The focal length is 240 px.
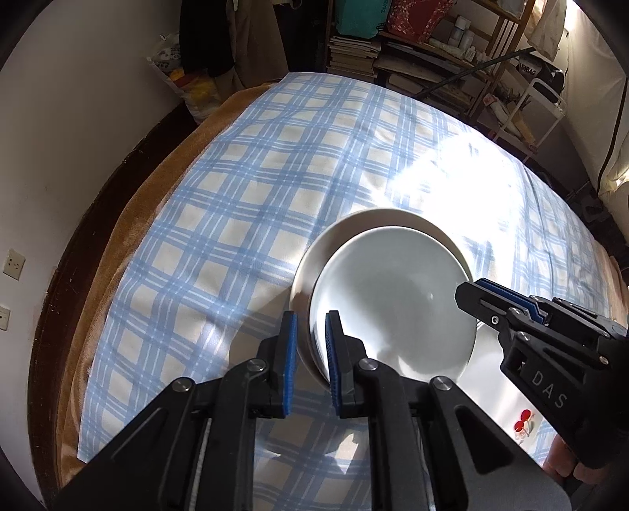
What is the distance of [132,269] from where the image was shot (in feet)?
0.676

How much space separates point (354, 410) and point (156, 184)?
41.2 centimetres

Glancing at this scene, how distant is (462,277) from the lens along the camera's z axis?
0.137 m

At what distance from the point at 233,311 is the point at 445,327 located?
0.164m

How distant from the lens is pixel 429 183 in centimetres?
25.4

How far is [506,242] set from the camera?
22.8 cm

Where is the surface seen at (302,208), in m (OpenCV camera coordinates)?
(-0.008, -0.046, 0.230)

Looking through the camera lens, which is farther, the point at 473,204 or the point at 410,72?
the point at 410,72

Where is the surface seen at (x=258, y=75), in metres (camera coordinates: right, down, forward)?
(-0.207, -0.702, 0.738)

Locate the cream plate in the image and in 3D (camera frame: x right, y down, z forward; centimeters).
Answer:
[315, 260], at (0.2, 0.3, 15.3)

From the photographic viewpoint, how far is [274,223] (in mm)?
226

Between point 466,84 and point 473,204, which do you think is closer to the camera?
point 473,204

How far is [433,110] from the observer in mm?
338

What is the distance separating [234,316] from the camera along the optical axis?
191mm

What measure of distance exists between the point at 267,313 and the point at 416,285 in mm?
118

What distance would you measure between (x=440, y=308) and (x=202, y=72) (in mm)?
975

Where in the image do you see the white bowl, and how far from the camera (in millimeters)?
[389,299], 153 millimeters

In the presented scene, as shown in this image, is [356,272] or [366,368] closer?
[366,368]

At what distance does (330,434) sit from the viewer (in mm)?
155
